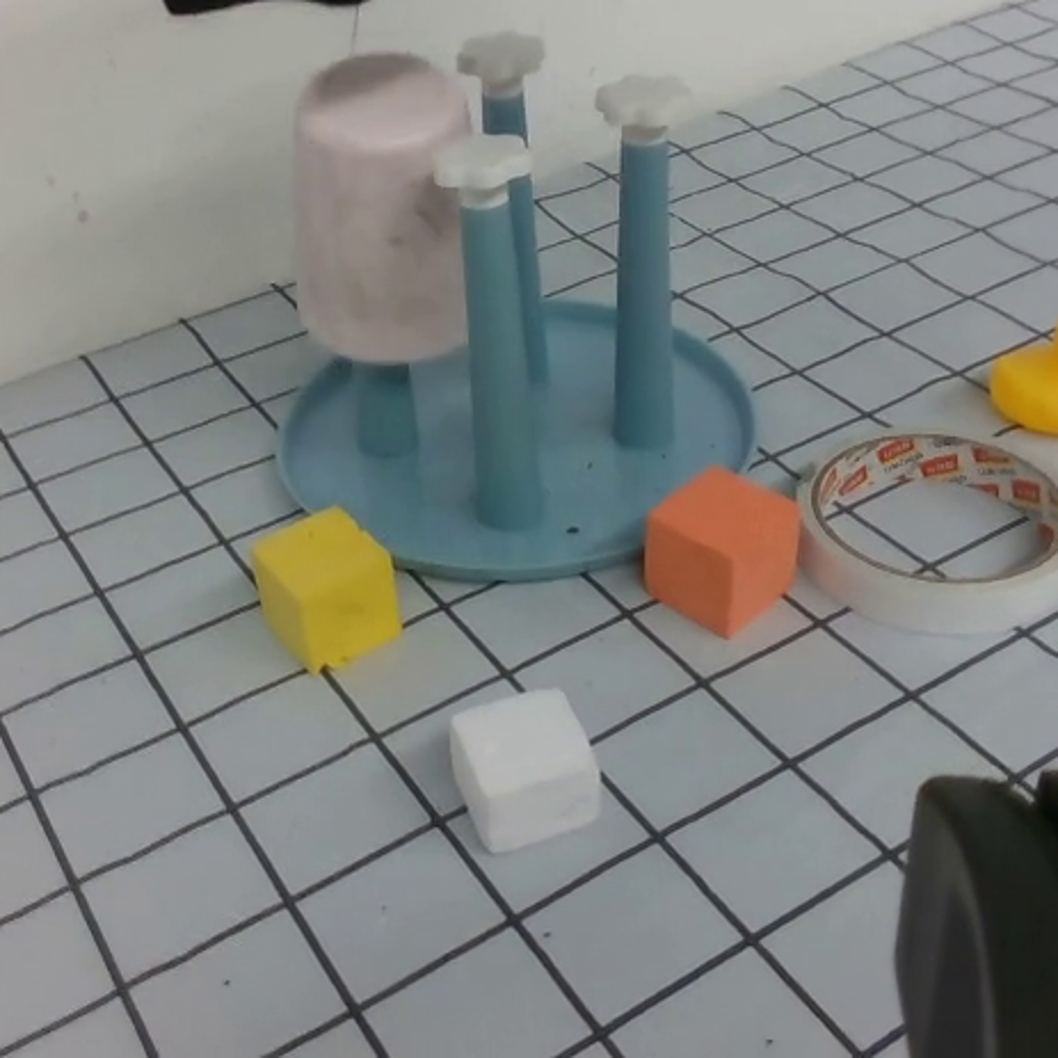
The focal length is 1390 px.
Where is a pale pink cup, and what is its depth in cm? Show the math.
Location: (382, 202)
Opposite edges: (375, 362), (385, 53)
Size in pixels = √((385 - 375)² + (362 - 53)²) = 309 px
True size ≈ 10.4 cm
Depth = focal length × true size / size in pixels = 1390 × 10.4 / 309 = 46.8 cm
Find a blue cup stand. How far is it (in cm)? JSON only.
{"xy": [698, 419], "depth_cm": 55.7}
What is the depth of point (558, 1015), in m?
0.354
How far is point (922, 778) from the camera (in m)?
0.404
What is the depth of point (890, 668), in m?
0.440
